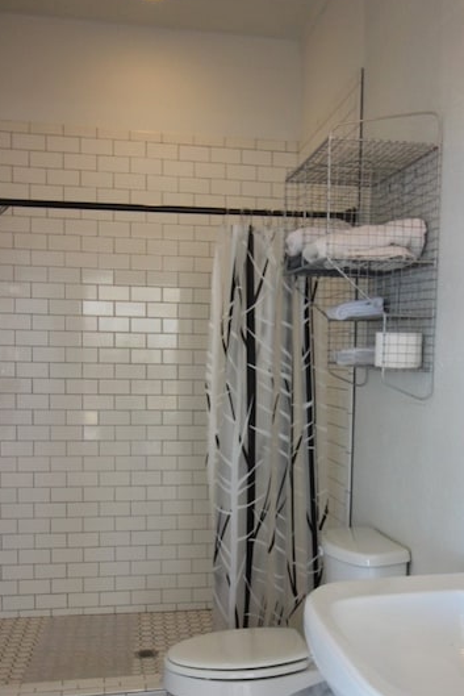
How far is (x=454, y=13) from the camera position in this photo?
2078mm

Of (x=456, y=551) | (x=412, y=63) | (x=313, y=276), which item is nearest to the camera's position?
(x=456, y=551)

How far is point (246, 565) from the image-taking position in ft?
9.46

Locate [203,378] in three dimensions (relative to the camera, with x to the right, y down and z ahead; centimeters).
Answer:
(-14, 16, 383)

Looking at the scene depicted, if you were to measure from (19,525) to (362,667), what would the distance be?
9.40 feet

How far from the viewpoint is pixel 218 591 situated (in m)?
2.92

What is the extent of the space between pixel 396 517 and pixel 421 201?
974mm

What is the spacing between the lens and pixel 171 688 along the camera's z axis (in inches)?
87.3

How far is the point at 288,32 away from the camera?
3.80 meters

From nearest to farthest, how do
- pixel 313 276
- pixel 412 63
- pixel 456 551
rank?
pixel 456 551, pixel 412 63, pixel 313 276

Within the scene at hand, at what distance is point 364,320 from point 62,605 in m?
2.19

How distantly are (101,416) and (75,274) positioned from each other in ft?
2.27

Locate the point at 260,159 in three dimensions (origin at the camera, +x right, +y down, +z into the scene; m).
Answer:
(0.15, -0.92, 3.89)

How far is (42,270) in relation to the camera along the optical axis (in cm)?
375

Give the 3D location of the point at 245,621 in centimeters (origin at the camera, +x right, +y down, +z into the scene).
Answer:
(5, 107, 289)

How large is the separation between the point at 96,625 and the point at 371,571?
6.02ft

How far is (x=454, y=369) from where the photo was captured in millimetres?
1986

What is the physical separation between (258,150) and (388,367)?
202 cm

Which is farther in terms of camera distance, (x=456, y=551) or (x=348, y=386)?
(x=348, y=386)

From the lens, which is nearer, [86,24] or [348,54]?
[348,54]

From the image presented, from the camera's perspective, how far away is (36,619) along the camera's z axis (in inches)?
144

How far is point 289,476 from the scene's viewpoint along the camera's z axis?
9.53ft
